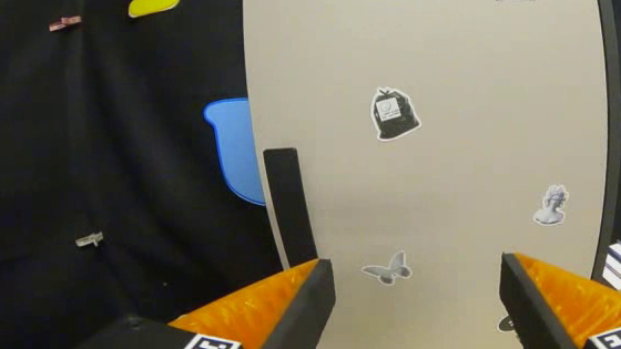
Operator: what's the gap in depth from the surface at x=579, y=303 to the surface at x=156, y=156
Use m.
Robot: 0.718 m.
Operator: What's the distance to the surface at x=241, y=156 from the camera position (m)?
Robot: 0.743 m.
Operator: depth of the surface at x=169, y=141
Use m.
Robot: 0.809 m.
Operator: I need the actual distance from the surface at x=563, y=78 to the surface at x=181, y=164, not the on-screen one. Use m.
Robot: 0.775 m.
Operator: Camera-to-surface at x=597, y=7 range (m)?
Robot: 0.214 m.
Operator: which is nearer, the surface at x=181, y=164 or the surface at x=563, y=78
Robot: The surface at x=563, y=78.
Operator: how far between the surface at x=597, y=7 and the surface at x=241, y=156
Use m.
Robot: 0.671 m.
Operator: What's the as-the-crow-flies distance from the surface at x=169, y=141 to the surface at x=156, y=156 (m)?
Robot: 0.052 m.
